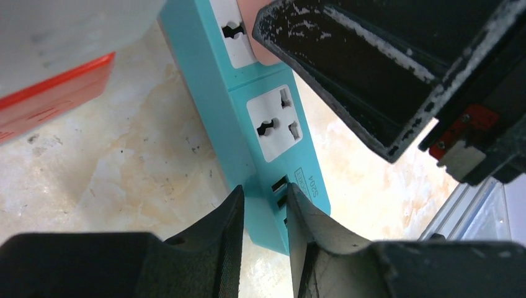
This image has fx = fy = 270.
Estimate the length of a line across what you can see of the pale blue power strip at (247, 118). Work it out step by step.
Actual size ≈ 5.6 cm
Edges: (208, 135), (299, 97)
Size in the image = sqrt((299 - 208)^2 + (135 - 97)^2) = 99 px
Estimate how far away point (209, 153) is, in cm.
16.3
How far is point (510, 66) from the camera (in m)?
0.064
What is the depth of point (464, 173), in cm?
6.5
